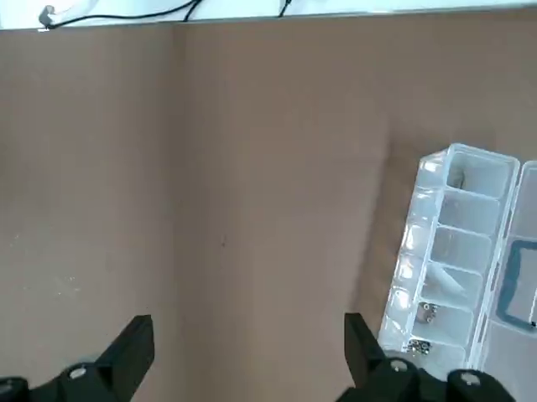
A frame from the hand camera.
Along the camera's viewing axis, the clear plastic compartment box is 48.4 cm out.
